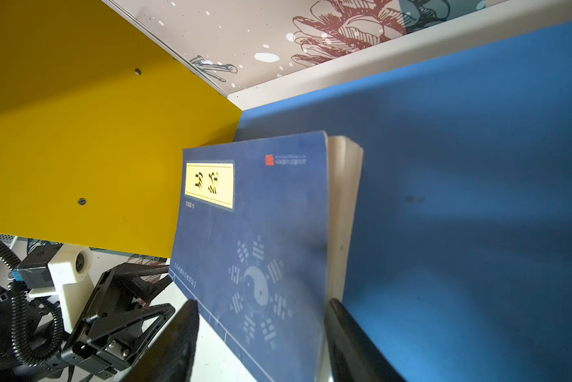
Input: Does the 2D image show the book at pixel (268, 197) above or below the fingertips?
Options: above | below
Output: above
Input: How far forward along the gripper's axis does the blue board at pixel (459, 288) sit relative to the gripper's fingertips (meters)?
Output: 0.009 meters
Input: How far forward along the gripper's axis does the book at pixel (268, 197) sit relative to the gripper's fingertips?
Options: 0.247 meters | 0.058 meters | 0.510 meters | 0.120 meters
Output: 0.058 meters
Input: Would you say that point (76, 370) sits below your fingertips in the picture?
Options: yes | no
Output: yes
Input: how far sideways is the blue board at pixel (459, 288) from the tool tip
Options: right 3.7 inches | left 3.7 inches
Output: right 3.7 inches
